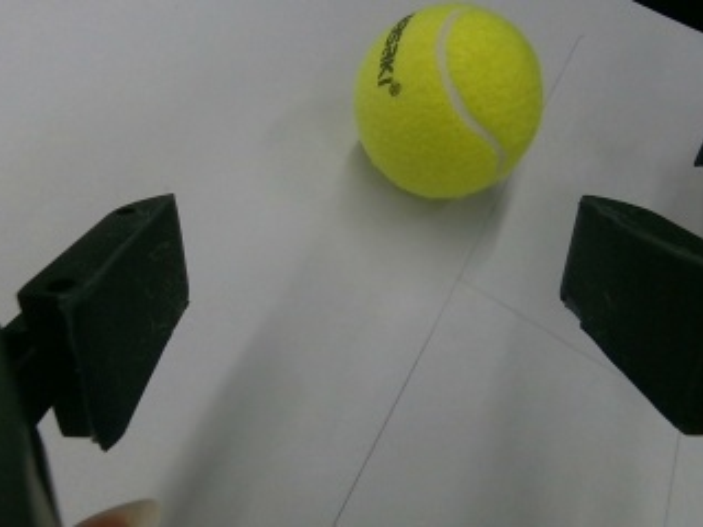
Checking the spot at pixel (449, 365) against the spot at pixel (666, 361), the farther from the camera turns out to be the spot at pixel (449, 365).
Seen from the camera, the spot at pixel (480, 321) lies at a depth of 0.17 m.
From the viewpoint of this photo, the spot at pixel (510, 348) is 0.17 m away.
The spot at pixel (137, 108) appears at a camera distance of 0.19 m.
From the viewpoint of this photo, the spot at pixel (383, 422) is 0.15 m away.
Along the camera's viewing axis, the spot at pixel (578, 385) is 0.17 m out.
